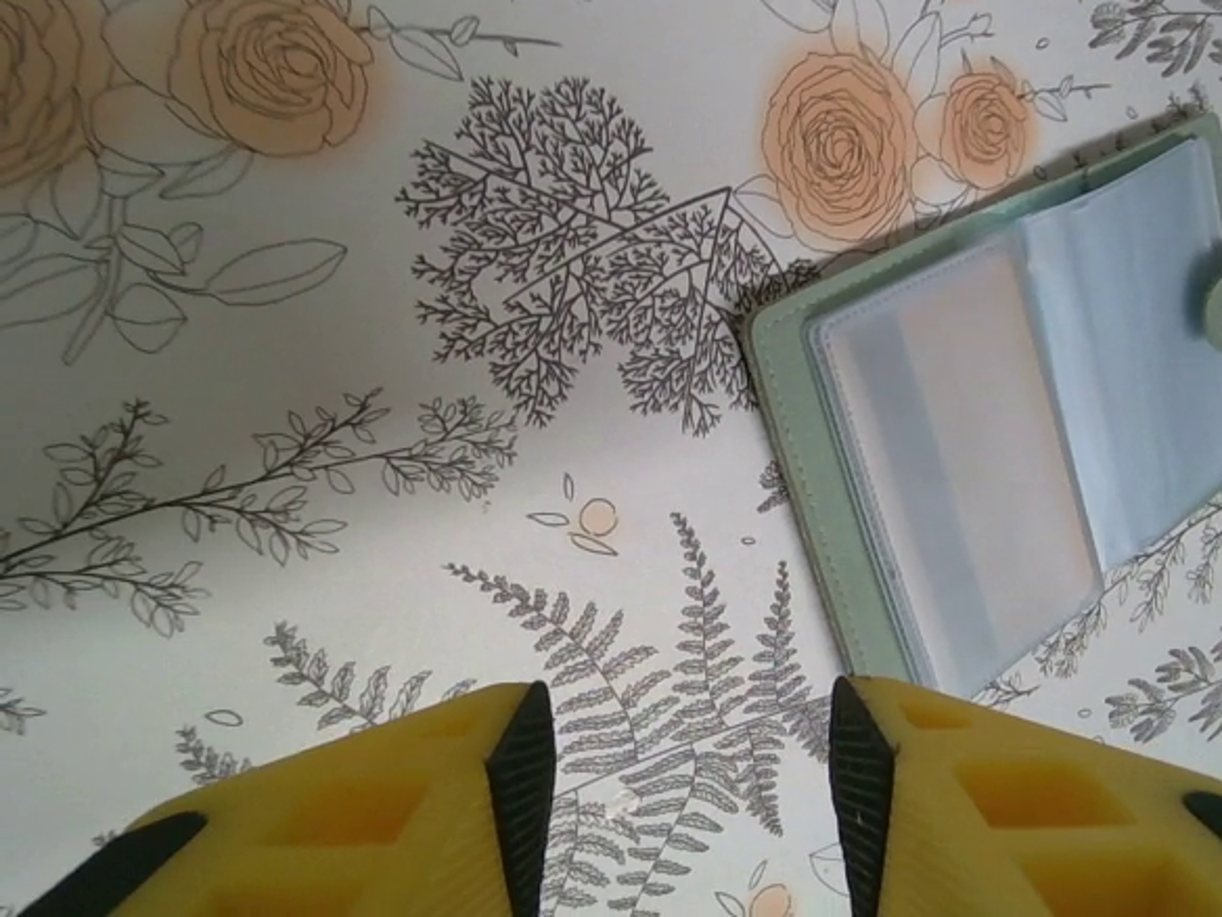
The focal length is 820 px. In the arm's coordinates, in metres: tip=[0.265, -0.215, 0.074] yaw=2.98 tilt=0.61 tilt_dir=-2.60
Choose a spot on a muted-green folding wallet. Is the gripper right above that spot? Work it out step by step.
Muted-green folding wallet: pixel (1001, 403)
Where the gripper would land: (531, 586)
Offset right in the picture ~ 0.107 m
Offset up in the picture ~ 0.030 m
Picture right, in the arm's axes = (cos(yaw), sin(yaw)) = (cos(2.98), sin(2.98)) = (-0.987, 0.161)
Picture up, in the arm's axes = (-sin(yaw), cos(yaw)) = (-0.161, -0.987)
Move = offset right * picture right + offset up * picture up = 0.107 * (-0.987, 0.161) + 0.030 * (-0.161, -0.987) = (-0.110, -0.012) m
New position = tip + move = (0.265, -0.215) + (-0.110, -0.012) = (0.155, -0.227) m
Length of the move = sqrt((-0.110)**2 + (-0.012)**2) = 0.111 m
Lined up (within 0.02 m)? 0.111 >= 0.02, so no
